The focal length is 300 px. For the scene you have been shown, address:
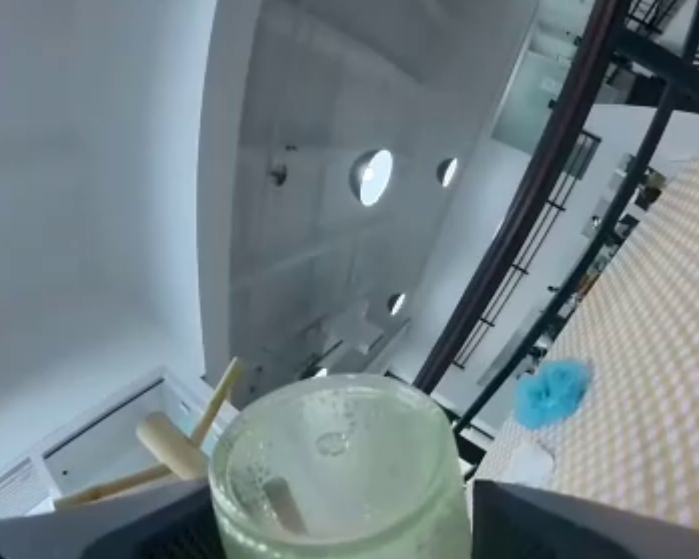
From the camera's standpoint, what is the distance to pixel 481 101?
5.495m

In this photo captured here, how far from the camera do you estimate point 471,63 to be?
5.027 metres

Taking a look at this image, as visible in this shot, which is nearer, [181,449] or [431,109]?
[181,449]

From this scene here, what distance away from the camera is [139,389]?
1.619m

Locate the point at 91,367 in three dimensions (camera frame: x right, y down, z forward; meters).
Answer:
(-1.748, 0.519, 1.622)

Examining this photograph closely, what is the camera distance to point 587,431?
0.935 feet

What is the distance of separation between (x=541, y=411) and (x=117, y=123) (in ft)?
8.208

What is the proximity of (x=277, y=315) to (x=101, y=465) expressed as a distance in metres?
3.584

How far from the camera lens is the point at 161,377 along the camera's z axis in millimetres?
1746

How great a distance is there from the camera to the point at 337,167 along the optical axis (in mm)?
4542

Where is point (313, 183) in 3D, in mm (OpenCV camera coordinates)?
(-501, -1353, 4243)

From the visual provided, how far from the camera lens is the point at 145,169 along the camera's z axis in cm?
156.9

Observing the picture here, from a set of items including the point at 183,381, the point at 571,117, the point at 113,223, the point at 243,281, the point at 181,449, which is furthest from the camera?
the point at 243,281

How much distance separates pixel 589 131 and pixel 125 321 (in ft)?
23.519

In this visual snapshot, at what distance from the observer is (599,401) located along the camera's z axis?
30.0 cm

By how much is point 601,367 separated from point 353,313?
5075 mm

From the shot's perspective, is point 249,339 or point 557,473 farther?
point 249,339

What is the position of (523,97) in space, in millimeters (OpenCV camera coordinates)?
(3337, -3706, 5196)

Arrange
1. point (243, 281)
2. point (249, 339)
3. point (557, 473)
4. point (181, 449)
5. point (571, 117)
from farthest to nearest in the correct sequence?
point (249, 339) > point (243, 281) > point (571, 117) > point (557, 473) > point (181, 449)

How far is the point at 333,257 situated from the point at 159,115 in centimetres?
429.4

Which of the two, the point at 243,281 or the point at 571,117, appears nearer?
the point at 571,117

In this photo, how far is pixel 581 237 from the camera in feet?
17.422

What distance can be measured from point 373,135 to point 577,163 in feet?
13.136
